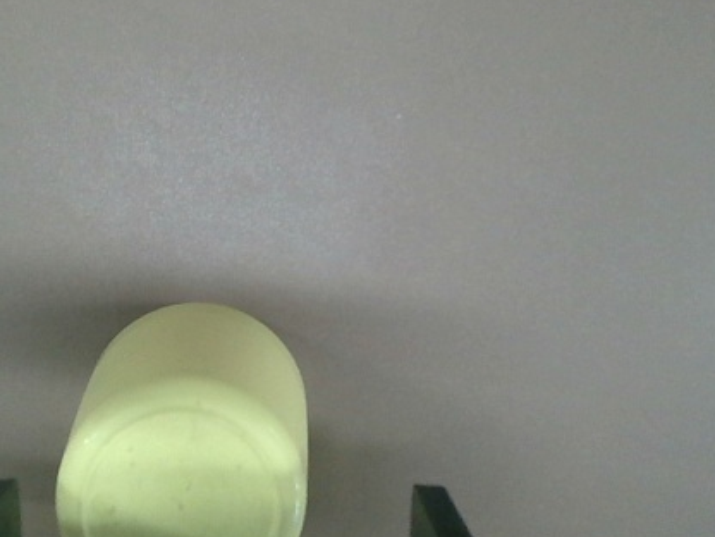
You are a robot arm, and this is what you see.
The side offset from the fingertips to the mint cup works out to 0.7 cm left.
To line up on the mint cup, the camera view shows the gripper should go up.
